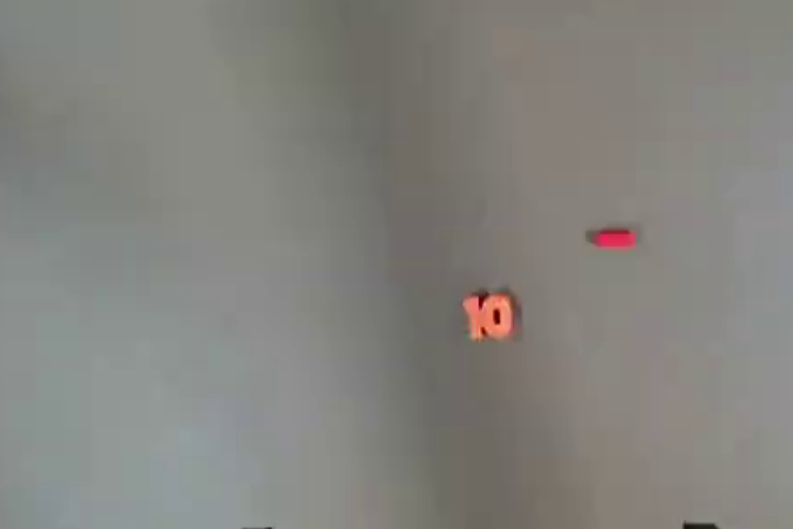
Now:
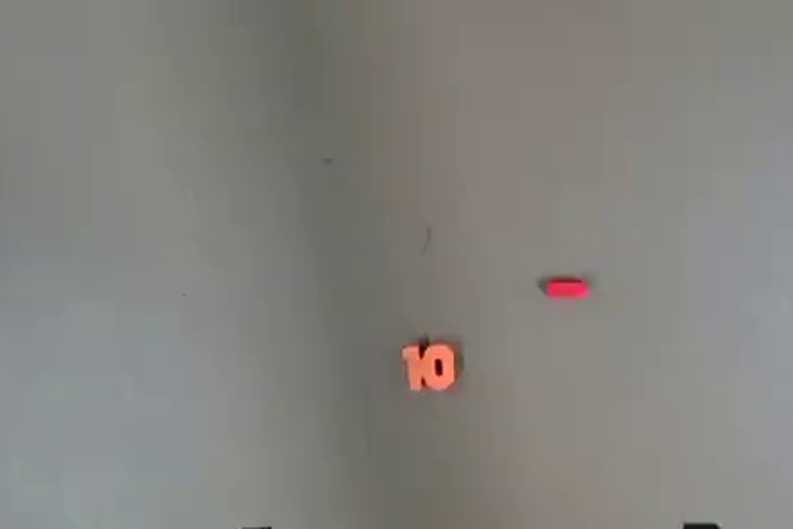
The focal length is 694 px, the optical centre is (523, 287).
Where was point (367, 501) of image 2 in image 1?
[432, 442]
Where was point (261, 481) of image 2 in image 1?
[337, 424]
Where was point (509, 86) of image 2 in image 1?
[557, 47]
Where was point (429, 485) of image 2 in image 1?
[490, 427]
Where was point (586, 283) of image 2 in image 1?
[635, 233]
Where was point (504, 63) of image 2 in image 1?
[551, 25]
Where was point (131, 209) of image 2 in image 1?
[215, 176]
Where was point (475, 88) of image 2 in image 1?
[525, 51]
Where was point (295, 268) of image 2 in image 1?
[362, 226]
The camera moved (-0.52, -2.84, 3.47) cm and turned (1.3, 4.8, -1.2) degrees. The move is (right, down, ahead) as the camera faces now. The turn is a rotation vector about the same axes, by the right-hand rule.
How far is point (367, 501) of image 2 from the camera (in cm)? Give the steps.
Same point in image 1: (432, 442)
Lens distortion: small
With the camera's turn undone = (432, 442) rotated by (-1.3, -4.8, 1.2) degrees = (368, 458)
Disparity in y = 458 − 501 = -43 px
Pixels from centre = 458 − 287 = 171 px
Depth = (focal length × move down − pixels from centre × move ahead) / disparity = (694 × (-2.84) − 171 × 3.47) / (-43) = (-1970.96 − 593.37) / (-43) = -2564.33 / (-43) = 59.6 cm
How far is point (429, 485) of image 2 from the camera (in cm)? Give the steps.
Same point in image 1: (490, 427)
Lens distortion: small
With the camera's turn undone = (490, 427) rotated by (-1.3, -4.8, 1.2) degrees = (428, 443)
Disparity in y = 443 − 485 = -42 px
Pixels from centre = 443 − 287 = 156 px
Depth = (focal length × move down − pixels from centre × move ahead) / disparity = (694 × (-2.84) − 156 × 3.47) / (-42) = (-1970.96 − 541.32) / (-42) = -2512.28 / (-42) = 59.8 cm
